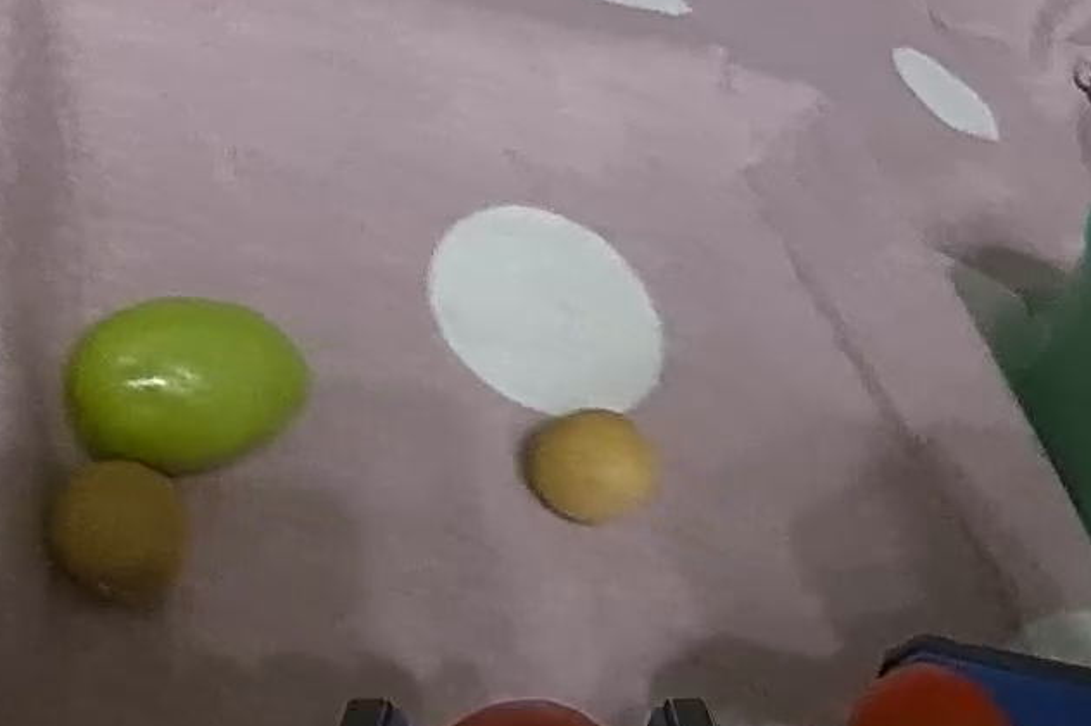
**If the green fruit seen at <171, 385> tows the small yellow fruit seen at <592, 463> behind it, which way is the pair heading in the image, left or right?**
left

**If an object at the centre and the green fruit seen at <171, 385> were listed from left to right, would the green fruit seen at <171, 385> be listed after or before the centre object?**
before

